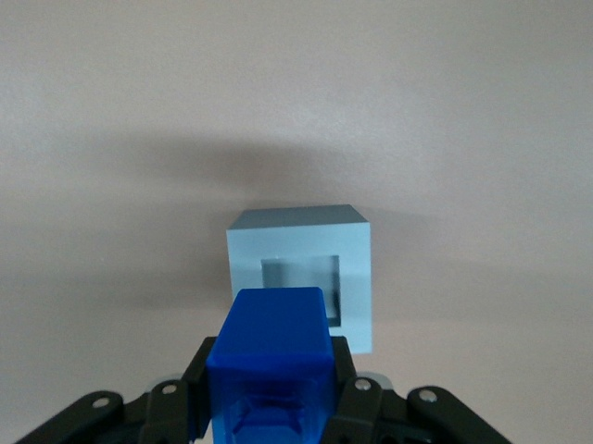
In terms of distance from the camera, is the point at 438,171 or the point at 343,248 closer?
the point at 343,248

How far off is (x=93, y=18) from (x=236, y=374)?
11.38 inches

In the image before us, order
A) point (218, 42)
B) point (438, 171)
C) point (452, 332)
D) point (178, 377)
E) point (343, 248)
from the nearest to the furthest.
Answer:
point (178, 377) → point (343, 248) → point (218, 42) → point (438, 171) → point (452, 332)

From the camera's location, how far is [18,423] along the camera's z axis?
0.33m

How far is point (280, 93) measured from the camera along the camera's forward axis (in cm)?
28.2

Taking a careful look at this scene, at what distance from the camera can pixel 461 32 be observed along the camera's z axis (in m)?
0.28

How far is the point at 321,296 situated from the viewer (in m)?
0.18

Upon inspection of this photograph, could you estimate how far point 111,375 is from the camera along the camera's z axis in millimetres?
323

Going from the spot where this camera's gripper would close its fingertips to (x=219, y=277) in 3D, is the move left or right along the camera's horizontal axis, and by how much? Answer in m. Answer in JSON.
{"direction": "left", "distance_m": 0.060}

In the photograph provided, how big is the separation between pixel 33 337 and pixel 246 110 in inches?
10.84

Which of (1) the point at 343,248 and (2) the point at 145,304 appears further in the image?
(2) the point at 145,304

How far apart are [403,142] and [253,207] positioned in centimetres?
13.4

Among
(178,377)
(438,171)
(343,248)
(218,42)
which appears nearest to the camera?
(178,377)

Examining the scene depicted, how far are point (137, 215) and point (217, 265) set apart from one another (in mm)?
78

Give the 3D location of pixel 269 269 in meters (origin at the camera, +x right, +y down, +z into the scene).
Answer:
(-0.021, 0.031, 0.235)

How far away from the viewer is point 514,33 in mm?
278

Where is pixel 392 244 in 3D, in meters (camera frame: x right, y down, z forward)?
(0.078, 0.019, 0.305)

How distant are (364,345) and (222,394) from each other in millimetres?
137

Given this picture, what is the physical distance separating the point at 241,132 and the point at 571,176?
278 millimetres

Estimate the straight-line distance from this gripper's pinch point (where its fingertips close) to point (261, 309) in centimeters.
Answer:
2.0

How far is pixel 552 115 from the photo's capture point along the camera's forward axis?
0.29 metres

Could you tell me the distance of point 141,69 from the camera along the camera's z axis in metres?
0.28

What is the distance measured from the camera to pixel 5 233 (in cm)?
29.8

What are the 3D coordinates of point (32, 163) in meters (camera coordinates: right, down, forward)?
(-0.218, -0.049, 0.288)

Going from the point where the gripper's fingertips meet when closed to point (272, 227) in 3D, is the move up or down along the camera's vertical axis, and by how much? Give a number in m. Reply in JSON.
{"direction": "up", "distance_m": 0.051}

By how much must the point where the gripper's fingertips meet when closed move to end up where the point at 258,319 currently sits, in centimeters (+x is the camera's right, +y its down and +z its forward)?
(-0.9, -1.0, 0.3)

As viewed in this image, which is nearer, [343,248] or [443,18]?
[343,248]
